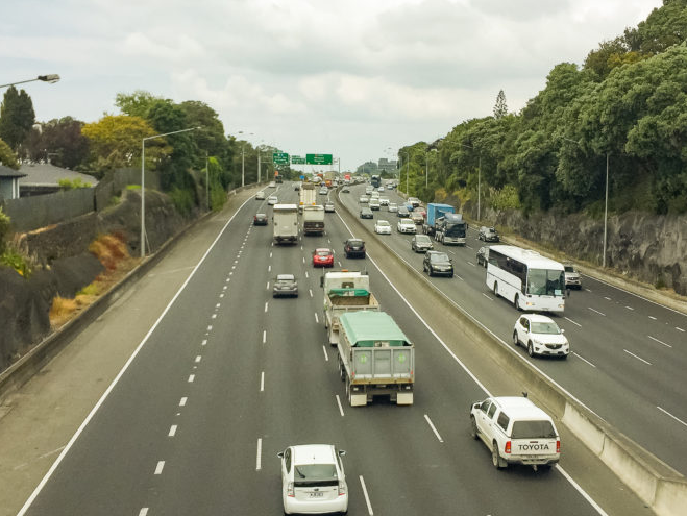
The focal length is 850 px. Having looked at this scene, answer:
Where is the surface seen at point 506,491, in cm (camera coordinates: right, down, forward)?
(449, 644, 2337)

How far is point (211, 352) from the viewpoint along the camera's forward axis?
4007 cm

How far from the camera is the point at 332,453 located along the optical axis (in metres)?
22.1

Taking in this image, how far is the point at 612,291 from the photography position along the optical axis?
62.3 meters

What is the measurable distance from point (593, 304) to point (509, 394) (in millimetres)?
24140

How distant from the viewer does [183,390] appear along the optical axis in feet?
111

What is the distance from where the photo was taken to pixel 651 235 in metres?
64.8

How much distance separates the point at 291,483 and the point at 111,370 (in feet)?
60.1

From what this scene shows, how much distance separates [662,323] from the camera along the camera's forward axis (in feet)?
164

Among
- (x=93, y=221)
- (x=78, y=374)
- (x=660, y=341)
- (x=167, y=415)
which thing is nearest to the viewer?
(x=167, y=415)

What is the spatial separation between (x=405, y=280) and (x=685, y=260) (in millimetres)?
19752

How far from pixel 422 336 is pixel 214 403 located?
15.6 m

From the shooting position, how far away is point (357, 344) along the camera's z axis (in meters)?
31.1

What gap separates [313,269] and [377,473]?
42.3m

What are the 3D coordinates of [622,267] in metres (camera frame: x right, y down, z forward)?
(22.85, 0.77, 69.19)

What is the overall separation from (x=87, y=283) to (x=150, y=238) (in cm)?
1973

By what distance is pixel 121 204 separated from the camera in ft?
238

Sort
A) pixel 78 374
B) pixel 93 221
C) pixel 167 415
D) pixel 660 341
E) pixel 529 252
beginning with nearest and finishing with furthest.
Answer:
pixel 167 415 → pixel 78 374 → pixel 660 341 → pixel 529 252 → pixel 93 221

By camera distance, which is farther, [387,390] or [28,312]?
[28,312]

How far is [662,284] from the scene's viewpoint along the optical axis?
61699 millimetres

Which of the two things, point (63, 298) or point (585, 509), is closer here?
point (585, 509)

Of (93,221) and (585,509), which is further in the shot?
(93,221)

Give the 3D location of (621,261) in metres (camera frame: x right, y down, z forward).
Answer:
(22.83, 0.26, 69.39)
